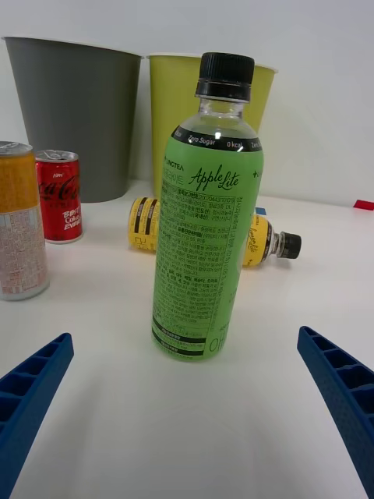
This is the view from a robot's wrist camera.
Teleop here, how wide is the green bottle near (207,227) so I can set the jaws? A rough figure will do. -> 6 cm
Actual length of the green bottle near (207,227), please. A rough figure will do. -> 20 cm
